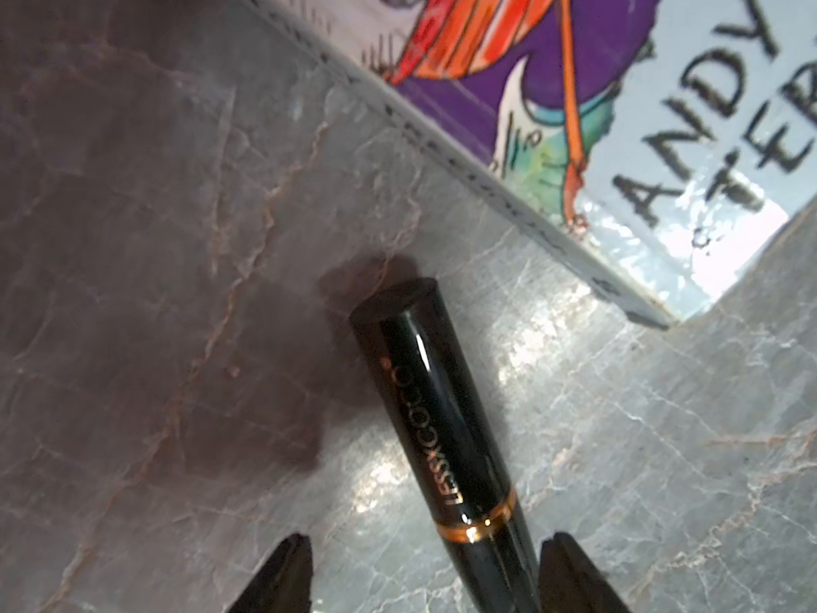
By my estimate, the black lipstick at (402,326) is 9 cm from the camera.
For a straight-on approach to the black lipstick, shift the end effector 0 cm left and 4 cm up.
